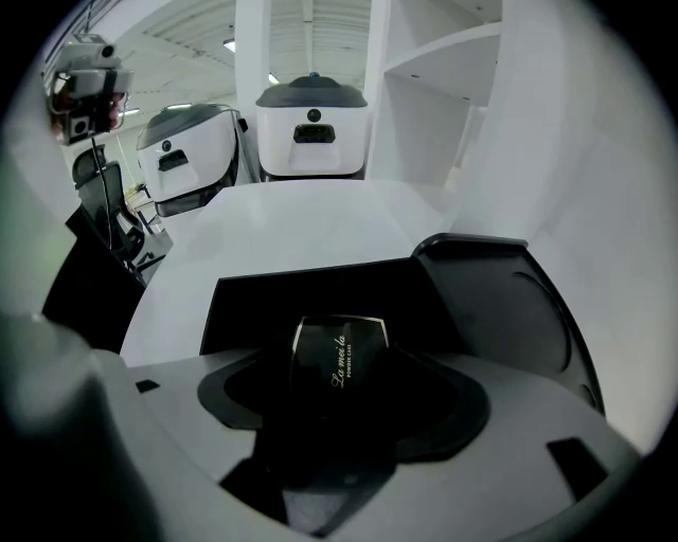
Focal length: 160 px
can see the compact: YES
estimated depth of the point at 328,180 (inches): 14.0
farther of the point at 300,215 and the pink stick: not in view
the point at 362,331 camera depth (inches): 3.5
